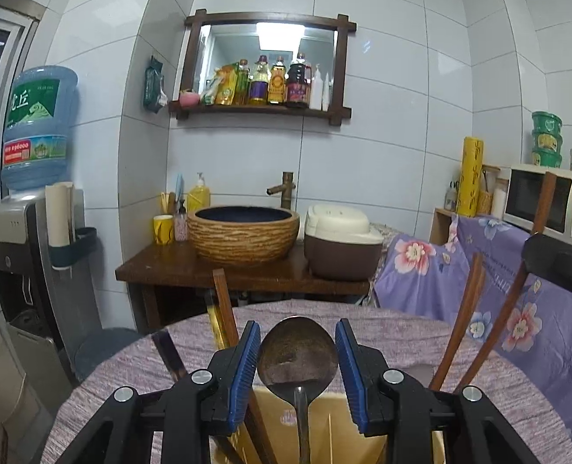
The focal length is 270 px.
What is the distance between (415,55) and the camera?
3.290ft

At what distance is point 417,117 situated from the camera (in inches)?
42.67

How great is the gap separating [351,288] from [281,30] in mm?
1145

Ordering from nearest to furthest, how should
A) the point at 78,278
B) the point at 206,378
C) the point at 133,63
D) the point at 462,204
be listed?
the point at 206,378
the point at 133,63
the point at 78,278
the point at 462,204

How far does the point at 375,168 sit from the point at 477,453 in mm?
1210

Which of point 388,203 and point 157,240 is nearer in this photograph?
point 157,240

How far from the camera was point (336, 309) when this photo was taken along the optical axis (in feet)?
1.88

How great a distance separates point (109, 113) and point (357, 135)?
3.221 feet

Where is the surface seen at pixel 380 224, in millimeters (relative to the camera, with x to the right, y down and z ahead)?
(438, -40, 1192)

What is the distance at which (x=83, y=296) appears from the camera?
722mm

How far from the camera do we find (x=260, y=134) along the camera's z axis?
3.579ft

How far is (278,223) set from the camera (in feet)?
2.56

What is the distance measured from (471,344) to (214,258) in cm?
72.1

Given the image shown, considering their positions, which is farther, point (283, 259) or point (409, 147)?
point (409, 147)

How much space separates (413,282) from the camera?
71.8 cm

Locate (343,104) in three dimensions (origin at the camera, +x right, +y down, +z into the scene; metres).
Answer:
(0.239, -0.557, 1.051)

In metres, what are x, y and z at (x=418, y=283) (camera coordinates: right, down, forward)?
(0.392, 0.146, 0.713)

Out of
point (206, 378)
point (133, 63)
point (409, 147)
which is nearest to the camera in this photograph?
point (206, 378)

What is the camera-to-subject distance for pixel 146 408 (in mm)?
60

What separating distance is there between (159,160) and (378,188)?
0.97 meters

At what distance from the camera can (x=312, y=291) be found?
73.7 centimetres

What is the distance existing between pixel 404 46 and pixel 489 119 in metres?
0.55
